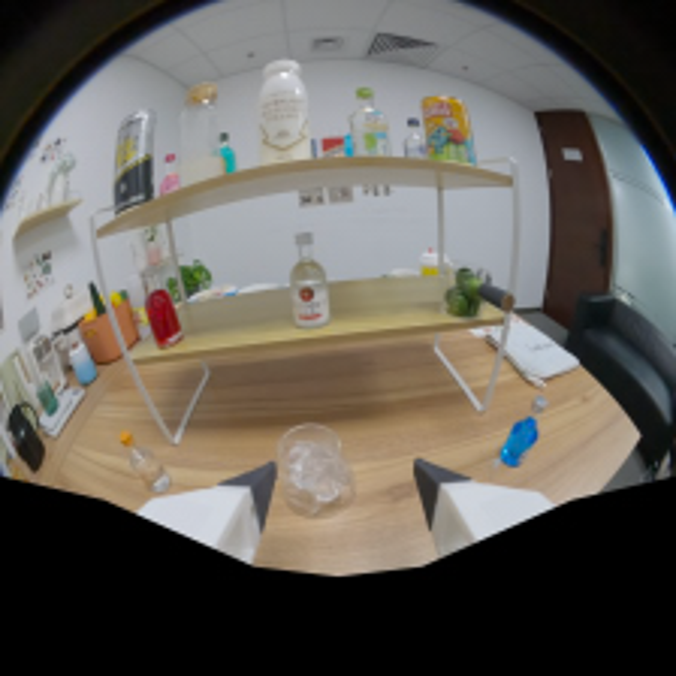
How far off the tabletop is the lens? 28.1 cm
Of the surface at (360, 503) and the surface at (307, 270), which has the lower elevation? the surface at (360, 503)
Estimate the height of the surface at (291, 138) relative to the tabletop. 35.8 cm
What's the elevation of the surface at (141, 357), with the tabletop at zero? 15.9 cm
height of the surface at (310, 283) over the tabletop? 21.1 cm
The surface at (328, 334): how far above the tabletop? 16.0 cm
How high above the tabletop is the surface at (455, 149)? 35.1 cm
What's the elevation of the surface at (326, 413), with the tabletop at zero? 0.0 cm
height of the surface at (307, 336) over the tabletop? 16.1 cm
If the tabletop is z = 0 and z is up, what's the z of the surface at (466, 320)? 16.0 cm
